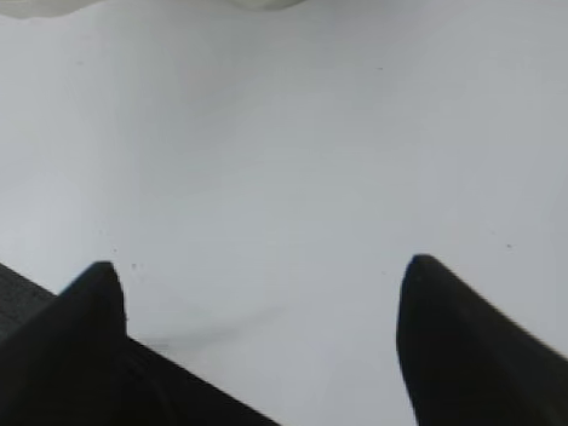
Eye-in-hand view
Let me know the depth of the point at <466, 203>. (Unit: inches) 9.9 in
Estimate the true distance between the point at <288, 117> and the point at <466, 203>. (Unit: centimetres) 8.6 cm
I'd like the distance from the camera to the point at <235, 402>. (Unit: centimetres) 28.4 cm
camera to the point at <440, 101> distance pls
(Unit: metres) 0.252 m
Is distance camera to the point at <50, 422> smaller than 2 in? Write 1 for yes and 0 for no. 0
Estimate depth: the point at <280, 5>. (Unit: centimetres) 26.6 cm
